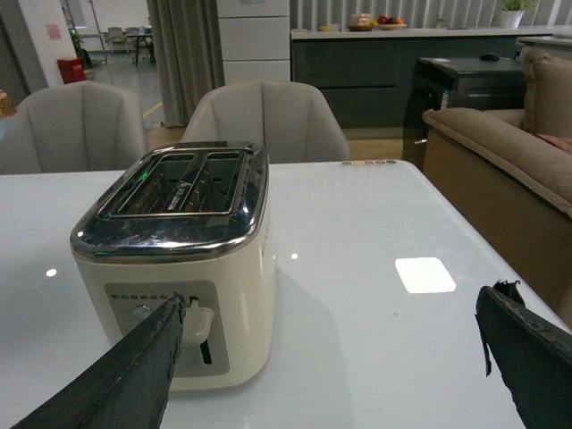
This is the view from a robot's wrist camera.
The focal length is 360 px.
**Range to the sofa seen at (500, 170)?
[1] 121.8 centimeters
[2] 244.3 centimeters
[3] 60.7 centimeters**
1

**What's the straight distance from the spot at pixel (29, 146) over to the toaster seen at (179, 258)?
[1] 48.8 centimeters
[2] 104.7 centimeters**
2

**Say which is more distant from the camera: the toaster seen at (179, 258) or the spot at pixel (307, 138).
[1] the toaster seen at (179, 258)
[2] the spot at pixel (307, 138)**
2

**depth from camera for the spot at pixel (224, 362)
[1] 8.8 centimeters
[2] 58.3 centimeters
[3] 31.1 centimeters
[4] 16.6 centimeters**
3

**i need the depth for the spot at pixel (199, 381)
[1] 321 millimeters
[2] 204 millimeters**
1

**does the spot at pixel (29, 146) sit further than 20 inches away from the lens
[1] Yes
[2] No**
1

